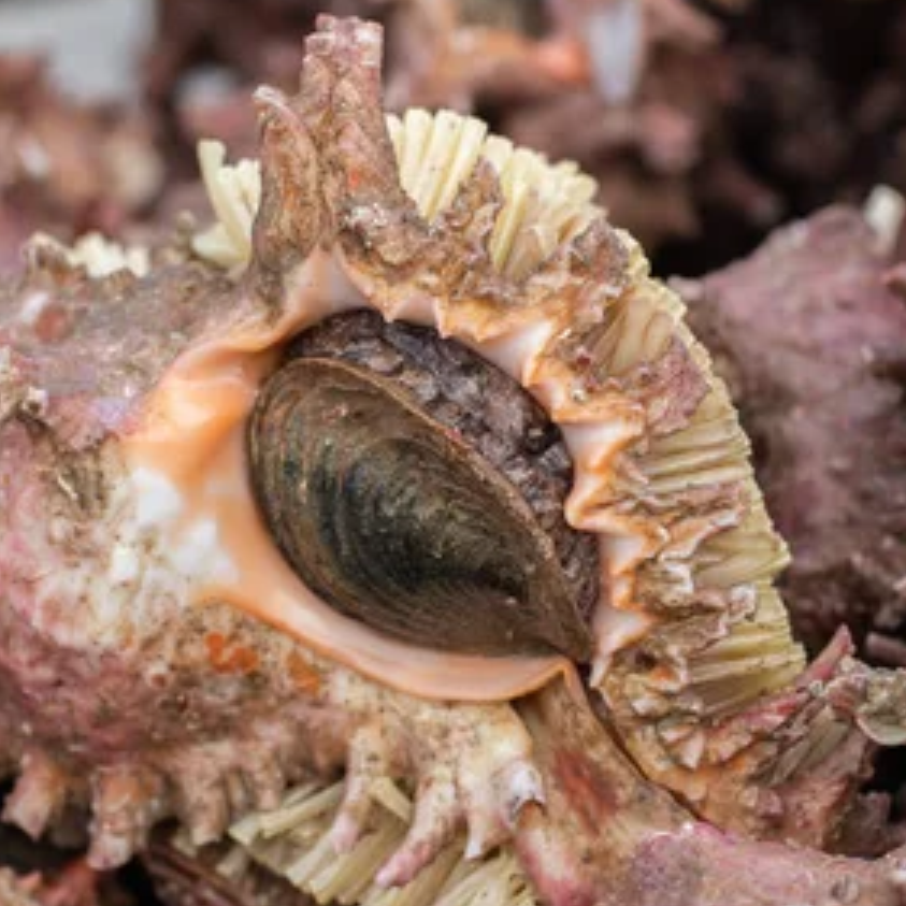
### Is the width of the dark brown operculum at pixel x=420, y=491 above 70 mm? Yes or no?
no

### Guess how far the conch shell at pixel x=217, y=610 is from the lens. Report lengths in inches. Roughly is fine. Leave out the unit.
14

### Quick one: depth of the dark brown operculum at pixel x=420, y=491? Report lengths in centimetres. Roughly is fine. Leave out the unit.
34

